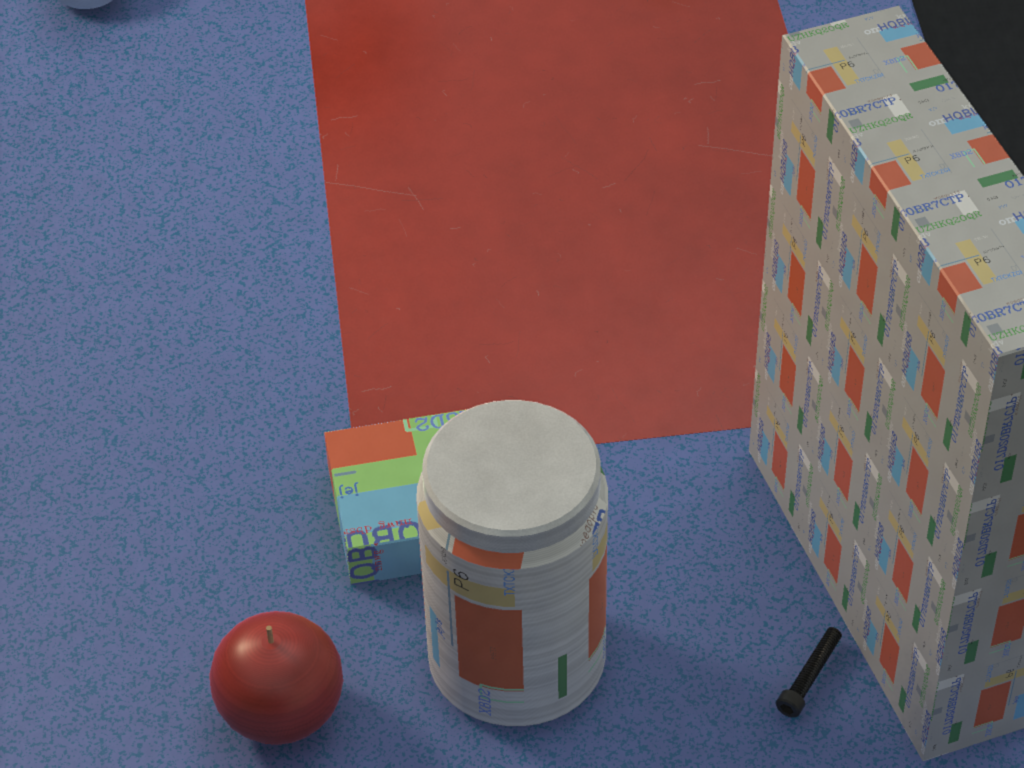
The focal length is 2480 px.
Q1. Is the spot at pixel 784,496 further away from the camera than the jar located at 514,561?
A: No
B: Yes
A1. B

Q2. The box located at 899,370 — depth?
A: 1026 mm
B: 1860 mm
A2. A

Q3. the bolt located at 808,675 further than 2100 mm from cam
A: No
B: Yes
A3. A

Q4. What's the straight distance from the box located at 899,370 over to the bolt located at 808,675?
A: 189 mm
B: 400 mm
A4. A

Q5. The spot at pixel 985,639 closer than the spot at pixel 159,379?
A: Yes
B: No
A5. A

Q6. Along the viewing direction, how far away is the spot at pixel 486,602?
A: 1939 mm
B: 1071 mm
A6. B

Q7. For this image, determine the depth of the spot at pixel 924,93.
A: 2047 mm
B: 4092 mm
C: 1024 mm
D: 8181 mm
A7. C

